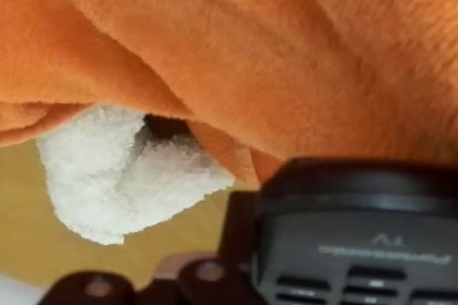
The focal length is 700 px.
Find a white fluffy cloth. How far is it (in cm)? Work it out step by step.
Location: (124, 177)
Edge pixels: (50, 202), (190, 136)
Span in the image = √((190 - 50)² + (202 - 136)²) = 155 px
Real span ≈ 8.4 cm
Distance from the camera = focal length · real span / span in the image = 700 · 8.4 / 155 = 37.9 cm
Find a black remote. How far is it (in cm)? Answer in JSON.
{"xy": [368, 240], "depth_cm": 13.1}
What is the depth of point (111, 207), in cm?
37.7
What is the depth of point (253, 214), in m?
0.149
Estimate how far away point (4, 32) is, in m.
0.281
